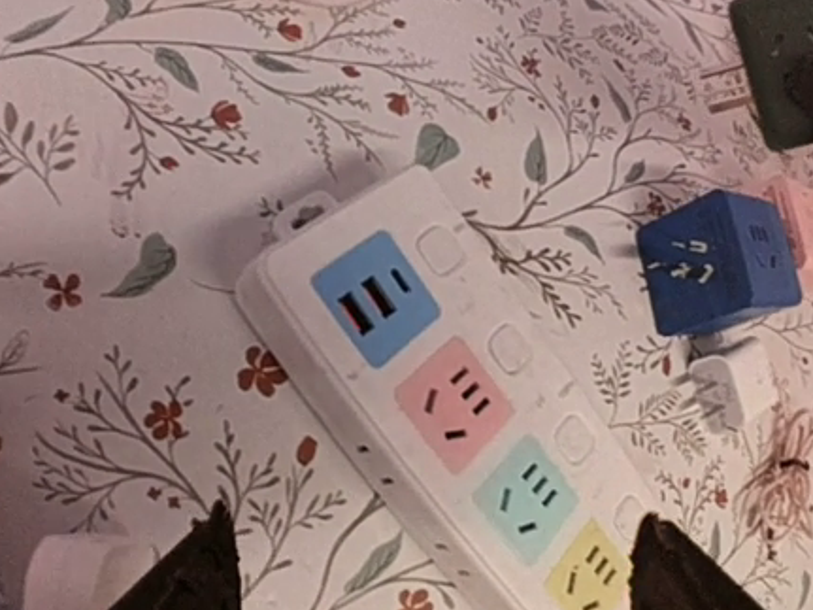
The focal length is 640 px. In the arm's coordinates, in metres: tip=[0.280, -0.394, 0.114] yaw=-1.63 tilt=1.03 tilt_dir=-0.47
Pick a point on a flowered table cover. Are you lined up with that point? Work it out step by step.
Flowered table cover: pixel (82, 125)
Going straight down, the gripper lands at: (242, 533)
Error right in the picture: about -0.072 m
Error up in the picture: about 0.122 m
Picture right, in the arm's axes = (cos(yaw), sin(yaw)) = (cos(-1.63), sin(-1.63)) = (-0.059, -0.998)
Picture up, in the arm's axes = (-sin(yaw), cos(yaw)) = (0.998, -0.059)
Move = error right * picture right + error up * picture up = -0.072 * (-0.059, -0.998) + 0.122 * (0.998, -0.059) = (0.126, 0.065) m
Target = tip + move = (0.280, -0.394) + (0.126, 0.065) = (0.406, -0.329) m
Distance to move = sqrt(0.126^2 + 0.065^2) = 0.142 m
Lined up (within 0.02 m)? 0.142 >= 0.02, so no
